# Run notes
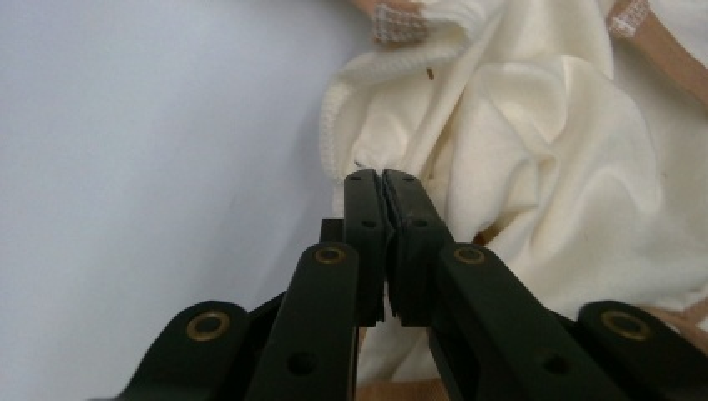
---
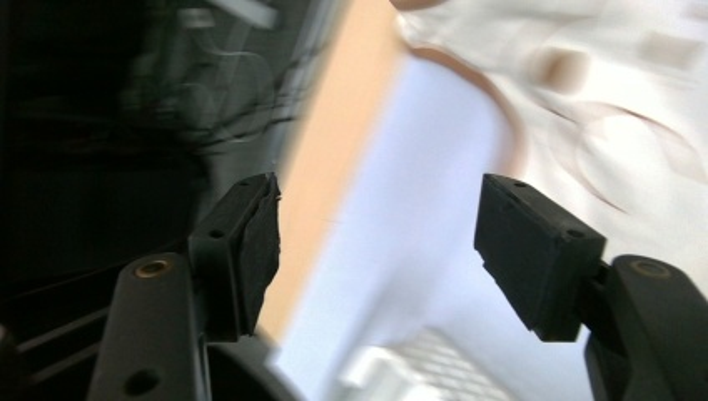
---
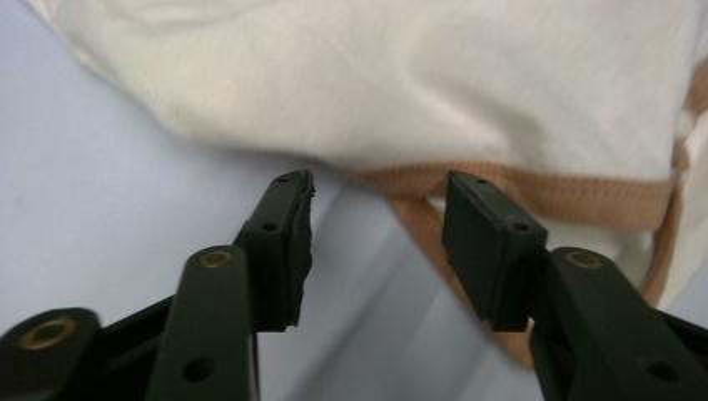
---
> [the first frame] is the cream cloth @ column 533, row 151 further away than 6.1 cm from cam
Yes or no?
yes
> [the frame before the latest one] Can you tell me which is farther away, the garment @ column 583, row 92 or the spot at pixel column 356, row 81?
I'd go with the spot at pixel column 356, row 81.
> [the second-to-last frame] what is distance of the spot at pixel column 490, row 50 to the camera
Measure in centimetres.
25.3 cm or so.
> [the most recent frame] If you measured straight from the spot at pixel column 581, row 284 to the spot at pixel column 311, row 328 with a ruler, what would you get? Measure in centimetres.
~7.2 cm
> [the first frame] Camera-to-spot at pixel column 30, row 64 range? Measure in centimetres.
Estimated at 13.5 cm.
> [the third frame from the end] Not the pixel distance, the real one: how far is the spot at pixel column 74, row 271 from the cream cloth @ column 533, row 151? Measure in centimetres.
Looks like 16.7 cm.
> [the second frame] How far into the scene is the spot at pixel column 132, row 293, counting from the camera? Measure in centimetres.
That's 6.3 cm.
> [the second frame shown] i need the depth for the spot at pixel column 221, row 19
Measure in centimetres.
Somewhere near 128.1 cm.
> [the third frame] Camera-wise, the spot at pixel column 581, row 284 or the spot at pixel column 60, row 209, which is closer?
Closer: the spot at pixel column 581, row 284
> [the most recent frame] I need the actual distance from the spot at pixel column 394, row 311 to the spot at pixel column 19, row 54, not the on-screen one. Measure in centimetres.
Best guess: 16.6 cm.
